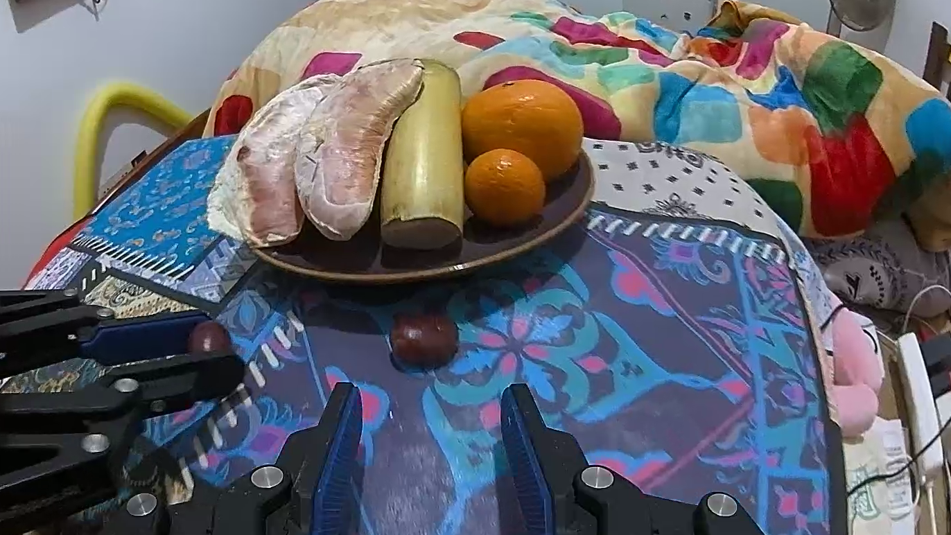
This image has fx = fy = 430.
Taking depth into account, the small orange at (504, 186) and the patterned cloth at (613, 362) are 9 cm apart.
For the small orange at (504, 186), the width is 4 cm.
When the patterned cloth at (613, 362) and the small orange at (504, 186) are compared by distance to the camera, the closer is the patterned cloth.
